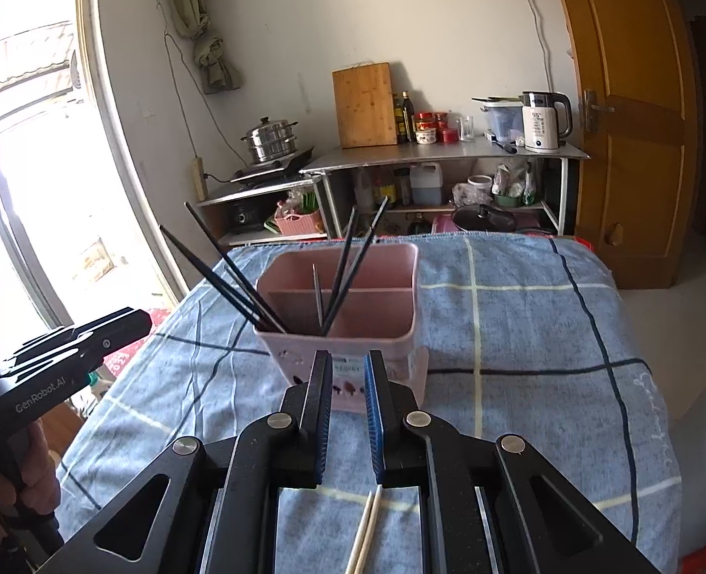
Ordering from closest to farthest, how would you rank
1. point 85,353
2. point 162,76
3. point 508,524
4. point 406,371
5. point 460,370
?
1. point 508,524
2. point 85,353
3. point 406,371
4. point 460,370
5. point 162,76

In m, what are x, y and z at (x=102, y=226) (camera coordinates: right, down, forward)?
(-3.036, -0.732, 2.753)

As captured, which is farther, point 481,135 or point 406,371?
point 481,135

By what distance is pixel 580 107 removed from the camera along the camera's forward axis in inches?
32.58

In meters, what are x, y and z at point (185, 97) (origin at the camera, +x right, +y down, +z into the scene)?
(-0.891, -1.016, 1.239)

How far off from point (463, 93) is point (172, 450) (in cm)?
164.5

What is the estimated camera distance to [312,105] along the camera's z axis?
147.3 cm

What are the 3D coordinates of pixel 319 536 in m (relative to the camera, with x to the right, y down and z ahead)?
(-0.026, 0.211, 0.195)

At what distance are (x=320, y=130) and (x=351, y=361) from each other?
160.7 cm

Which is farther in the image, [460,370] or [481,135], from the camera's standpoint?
[481,135]

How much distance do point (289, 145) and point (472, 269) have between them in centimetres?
125.0

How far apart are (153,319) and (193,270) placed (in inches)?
30.03

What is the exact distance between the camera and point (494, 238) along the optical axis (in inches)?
20.05

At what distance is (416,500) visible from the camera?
0.686 feet

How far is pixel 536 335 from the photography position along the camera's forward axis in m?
0.318

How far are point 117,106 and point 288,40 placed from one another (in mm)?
965

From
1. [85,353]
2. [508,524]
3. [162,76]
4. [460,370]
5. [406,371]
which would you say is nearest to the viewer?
[508,524]

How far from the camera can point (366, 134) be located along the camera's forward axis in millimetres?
1438

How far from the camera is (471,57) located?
43.42 inches

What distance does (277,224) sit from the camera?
143.3cm

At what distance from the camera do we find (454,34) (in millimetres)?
1054

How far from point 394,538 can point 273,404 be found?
199mm

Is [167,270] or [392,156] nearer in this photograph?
[392,156]
